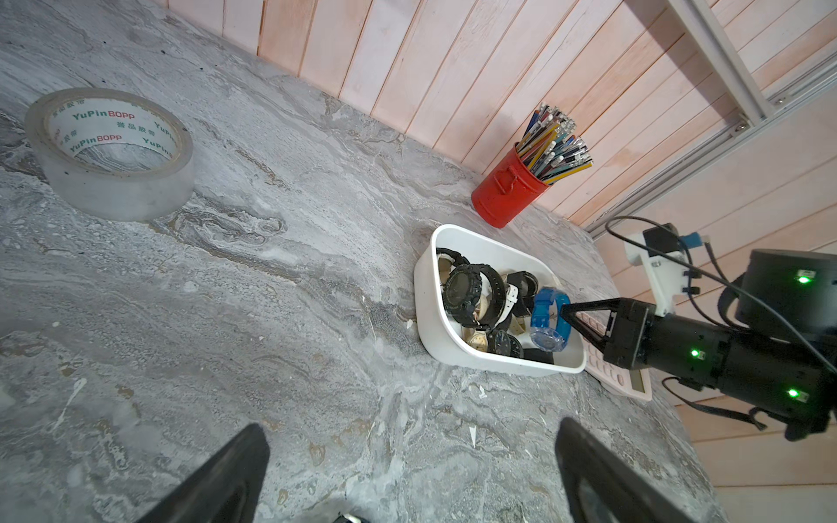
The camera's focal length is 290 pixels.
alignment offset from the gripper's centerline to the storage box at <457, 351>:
Right 4.7 centimetres, then down 11.6 centimetres.
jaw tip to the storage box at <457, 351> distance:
20.7 centimetres.
